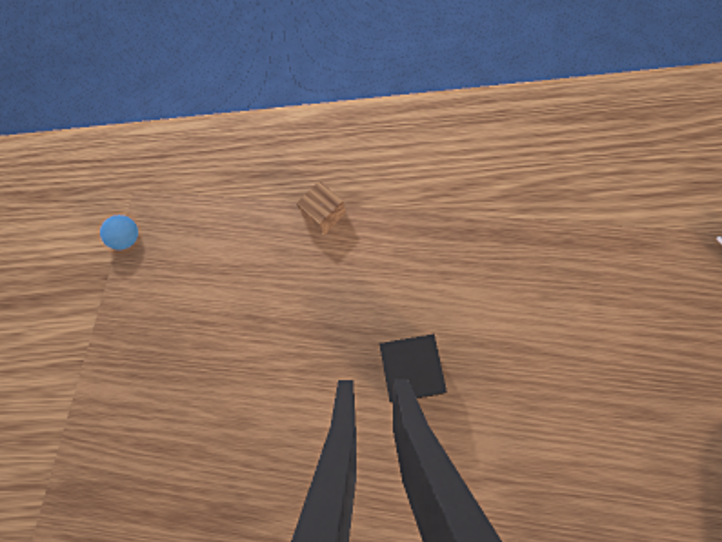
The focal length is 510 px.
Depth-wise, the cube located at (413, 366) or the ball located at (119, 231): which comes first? the cube
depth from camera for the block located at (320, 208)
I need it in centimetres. 42 cm
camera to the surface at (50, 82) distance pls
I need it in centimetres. 165 cm
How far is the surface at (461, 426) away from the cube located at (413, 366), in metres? 0.07 m
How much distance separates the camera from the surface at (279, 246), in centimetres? 44 cm
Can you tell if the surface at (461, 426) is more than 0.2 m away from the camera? yes
